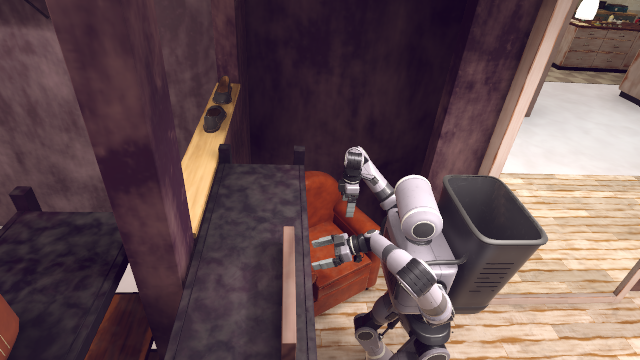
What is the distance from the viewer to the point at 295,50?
7.603 ft

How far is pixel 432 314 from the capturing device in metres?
1.102

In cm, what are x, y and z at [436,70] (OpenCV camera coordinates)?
(77.5, -72.8, 245.6)

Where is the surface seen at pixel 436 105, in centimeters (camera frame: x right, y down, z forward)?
(82.1, -52.5, 260.1)

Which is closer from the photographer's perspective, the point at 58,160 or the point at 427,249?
the point at 427,249

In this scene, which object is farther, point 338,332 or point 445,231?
point 338,332

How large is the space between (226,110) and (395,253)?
3.395 feet

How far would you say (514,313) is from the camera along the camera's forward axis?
8.478ft

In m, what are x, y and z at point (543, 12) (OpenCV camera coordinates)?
(0.949, -0.711, 1.568)

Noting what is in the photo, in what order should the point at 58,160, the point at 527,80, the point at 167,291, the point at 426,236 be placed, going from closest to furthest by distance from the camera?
the point at 167,291 → the point at 426,236 → the point at 527,80 → the point at 58,160

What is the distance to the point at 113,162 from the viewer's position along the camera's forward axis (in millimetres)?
702

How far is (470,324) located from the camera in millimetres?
2485

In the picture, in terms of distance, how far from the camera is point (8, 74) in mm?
2278

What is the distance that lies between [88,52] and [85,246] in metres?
0.594

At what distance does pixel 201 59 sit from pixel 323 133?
0.943 meters

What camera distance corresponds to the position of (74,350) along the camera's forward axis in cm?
74.3

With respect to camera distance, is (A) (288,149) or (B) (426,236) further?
(A) (288,149)

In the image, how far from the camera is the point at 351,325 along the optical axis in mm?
2416

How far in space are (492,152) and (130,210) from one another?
69.16 inches

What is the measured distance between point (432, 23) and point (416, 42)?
140 mm

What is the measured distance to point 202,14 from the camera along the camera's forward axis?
2162 millimetres

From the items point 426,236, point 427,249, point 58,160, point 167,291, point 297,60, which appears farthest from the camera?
point 58,160

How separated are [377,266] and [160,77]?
2.058m
